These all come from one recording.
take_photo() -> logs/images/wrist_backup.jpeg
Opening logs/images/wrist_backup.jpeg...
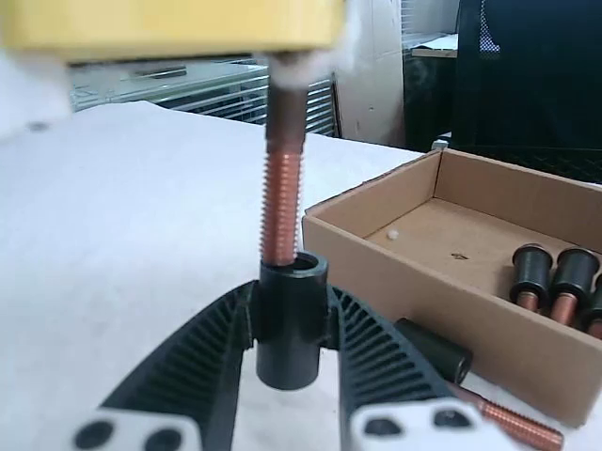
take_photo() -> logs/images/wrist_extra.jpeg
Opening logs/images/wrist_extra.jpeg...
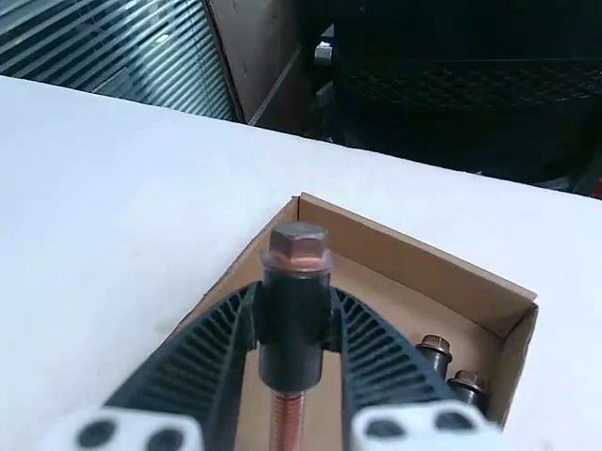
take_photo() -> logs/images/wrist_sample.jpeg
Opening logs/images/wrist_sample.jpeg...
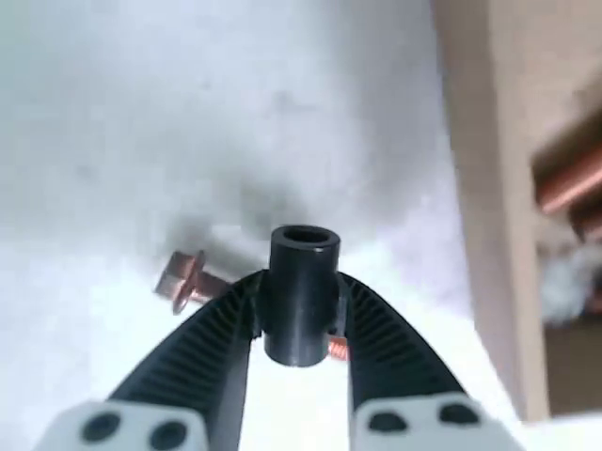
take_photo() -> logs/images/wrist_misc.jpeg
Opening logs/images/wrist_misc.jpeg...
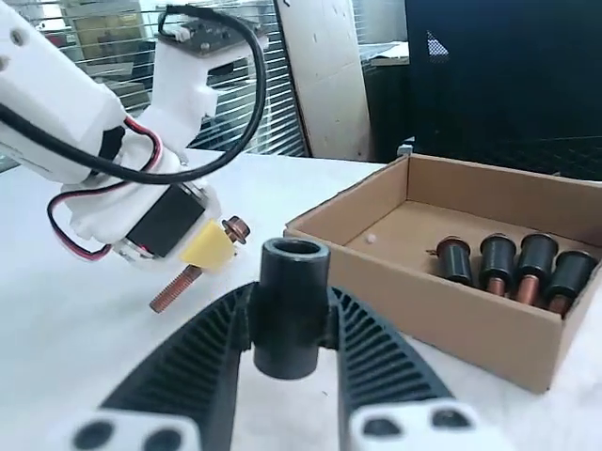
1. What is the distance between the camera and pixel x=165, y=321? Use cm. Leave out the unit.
28.9
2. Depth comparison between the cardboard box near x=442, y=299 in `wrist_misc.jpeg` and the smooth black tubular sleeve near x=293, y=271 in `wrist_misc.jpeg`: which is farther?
cardboard box
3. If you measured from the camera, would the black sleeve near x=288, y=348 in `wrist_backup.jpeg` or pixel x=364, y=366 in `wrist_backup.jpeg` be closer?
pixel x=364, y=366 in `wrist_backup.jpeg`
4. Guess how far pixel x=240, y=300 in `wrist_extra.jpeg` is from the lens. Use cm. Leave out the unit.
12.1
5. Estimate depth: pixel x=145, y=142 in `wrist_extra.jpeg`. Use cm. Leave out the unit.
41.8
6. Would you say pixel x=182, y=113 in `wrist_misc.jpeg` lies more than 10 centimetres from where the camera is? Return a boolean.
True
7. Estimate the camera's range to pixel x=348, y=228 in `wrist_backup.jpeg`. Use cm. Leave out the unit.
30.7
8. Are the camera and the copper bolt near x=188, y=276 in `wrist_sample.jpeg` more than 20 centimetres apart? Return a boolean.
False
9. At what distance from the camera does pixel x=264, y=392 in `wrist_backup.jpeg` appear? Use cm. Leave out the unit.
21.1
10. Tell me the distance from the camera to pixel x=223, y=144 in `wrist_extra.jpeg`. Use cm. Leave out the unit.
41.7
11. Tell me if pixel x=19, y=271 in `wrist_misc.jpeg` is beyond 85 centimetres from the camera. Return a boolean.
False
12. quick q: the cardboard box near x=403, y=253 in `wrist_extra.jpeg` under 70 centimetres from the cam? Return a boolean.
True
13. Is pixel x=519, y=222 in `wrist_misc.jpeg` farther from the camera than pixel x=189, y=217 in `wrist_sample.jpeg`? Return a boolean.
True
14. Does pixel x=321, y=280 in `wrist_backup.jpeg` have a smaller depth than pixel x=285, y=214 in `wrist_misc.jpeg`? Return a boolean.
True
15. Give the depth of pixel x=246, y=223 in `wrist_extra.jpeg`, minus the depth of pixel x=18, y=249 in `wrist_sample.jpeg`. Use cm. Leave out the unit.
19.7
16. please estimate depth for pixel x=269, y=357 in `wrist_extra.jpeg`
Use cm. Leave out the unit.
12.7
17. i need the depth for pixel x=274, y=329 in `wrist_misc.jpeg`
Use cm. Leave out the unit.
12.3
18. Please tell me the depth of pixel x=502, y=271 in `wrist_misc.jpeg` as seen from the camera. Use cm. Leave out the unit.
28.0
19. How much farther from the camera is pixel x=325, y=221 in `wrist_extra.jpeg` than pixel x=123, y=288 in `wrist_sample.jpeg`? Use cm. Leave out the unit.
14.8
